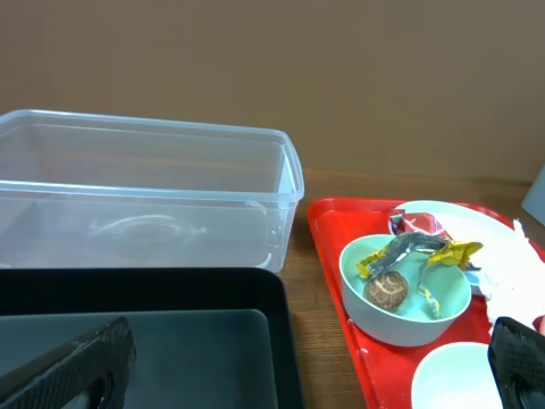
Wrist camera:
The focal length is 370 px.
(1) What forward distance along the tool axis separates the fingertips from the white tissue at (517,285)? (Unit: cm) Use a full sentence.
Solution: To be level with the white tissue at (517,285), the gripper must still advance 20.6 cm.
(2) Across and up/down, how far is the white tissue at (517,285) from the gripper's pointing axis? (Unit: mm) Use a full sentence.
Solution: It's 190 mm to the right and 147 mm down in the gripper's frame.
